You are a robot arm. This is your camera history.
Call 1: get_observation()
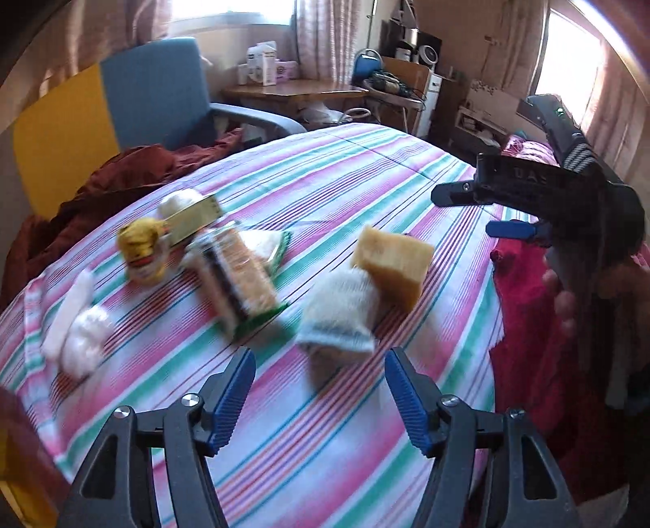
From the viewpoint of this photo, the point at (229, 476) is 13 centimeters away.
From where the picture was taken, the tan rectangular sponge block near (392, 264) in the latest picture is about 19 centimeters away.
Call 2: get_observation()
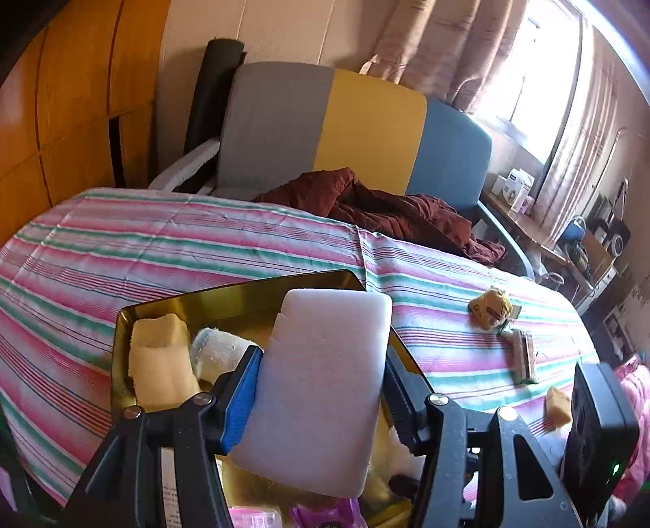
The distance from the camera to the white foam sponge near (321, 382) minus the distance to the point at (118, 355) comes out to -7 centimeters.
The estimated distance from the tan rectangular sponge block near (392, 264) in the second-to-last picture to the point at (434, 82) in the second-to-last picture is 224 centimeters.
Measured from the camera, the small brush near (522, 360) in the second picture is 30 centimeters away.
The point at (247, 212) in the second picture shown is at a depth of 44 centimeters.
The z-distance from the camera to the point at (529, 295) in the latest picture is 50 centimeters.
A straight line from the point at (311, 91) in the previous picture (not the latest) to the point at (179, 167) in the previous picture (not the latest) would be 67 centimeters long.
